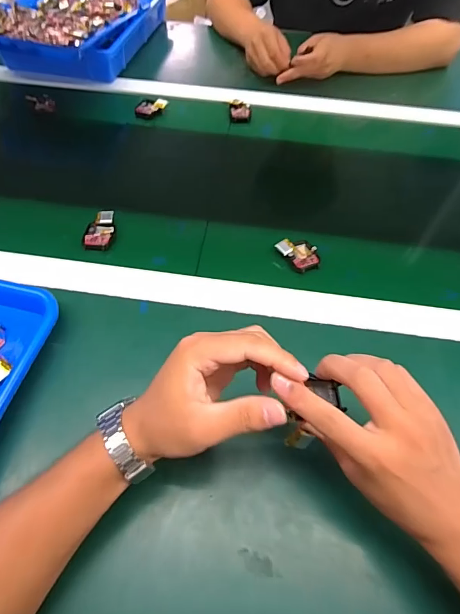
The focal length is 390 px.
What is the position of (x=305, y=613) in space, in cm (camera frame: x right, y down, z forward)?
(5.6, 22.6, 31.7)

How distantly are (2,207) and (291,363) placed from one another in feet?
1.59

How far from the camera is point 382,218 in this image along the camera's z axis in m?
1.21

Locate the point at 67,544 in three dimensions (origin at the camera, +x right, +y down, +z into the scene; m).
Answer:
(-0.113, 0.162, 0.288)

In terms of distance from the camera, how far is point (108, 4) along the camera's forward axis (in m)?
0.66

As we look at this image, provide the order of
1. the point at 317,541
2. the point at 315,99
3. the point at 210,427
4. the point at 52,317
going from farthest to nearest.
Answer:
the point at 315,99 > the point at 52,317 > the point at 317,541 > the point at 210,427

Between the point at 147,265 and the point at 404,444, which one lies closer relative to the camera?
the point at 404,444

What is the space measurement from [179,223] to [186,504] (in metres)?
0.33

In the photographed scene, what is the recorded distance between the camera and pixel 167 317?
44.2 centimetres

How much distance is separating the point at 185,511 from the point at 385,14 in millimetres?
1003

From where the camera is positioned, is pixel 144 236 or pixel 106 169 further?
pixel 106 169

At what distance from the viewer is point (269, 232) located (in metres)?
0.52

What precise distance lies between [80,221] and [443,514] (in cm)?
49.0

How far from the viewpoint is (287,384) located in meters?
0.27

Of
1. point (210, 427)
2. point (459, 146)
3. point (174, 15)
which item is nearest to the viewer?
point (210, 427)

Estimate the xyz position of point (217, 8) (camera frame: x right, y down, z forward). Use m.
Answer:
(-0.028, -0.634, 0.768)

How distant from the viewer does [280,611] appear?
1.053ft

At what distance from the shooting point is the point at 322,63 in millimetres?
668

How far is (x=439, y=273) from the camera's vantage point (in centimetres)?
48.7

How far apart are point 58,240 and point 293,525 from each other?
0.40m

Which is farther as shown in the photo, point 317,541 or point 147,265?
point 147,265

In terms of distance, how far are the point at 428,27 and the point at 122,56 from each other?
574mm

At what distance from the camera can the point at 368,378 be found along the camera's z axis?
27.0cm
